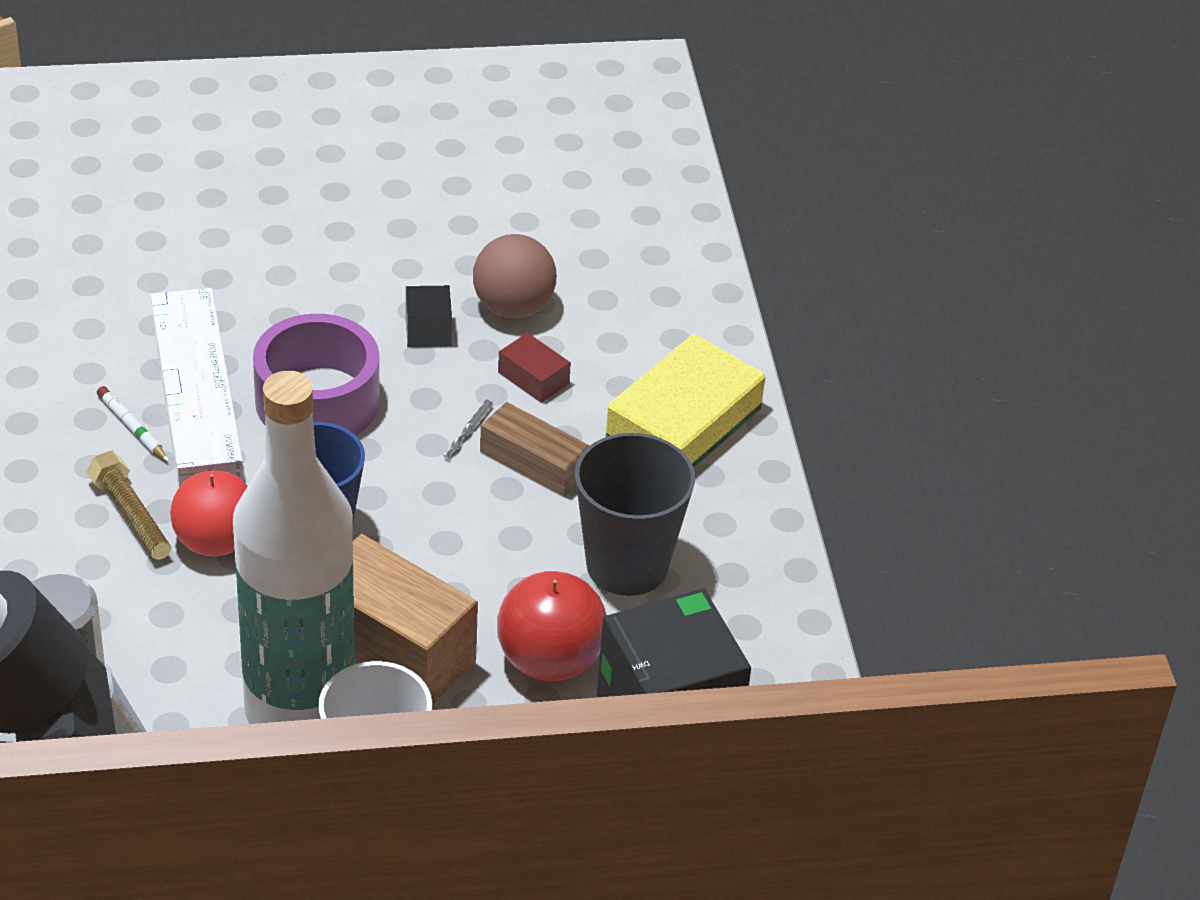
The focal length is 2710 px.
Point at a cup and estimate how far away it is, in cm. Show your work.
Pixel: (633, 490)
Opposite edges: (635, 433), (635, 595)
Size in pixels = 595 − 433 = 162 px
True size ≈ 11.7 cm
Distance = focal length × true size / size in pixels = 2710 × 11.7 / 162 = 195.7 cm
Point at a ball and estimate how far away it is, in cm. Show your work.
Pixel: (514, 276)
Opposite edges: (515, 234), (515, 318)
Size in pixels = 318 − 234 = 84 px
True size ≈ 6.6 cm
Distance = focal length × true size / size in pixels = 2710 × 6.6 / 84 = 212.9 cm
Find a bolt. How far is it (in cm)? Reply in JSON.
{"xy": [115, 482], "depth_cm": 197.9}
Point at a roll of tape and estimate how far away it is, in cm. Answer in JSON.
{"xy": [323, 351], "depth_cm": 209.2}
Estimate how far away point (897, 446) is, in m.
3.227
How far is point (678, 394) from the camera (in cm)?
205.1
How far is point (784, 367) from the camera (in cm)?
331.5
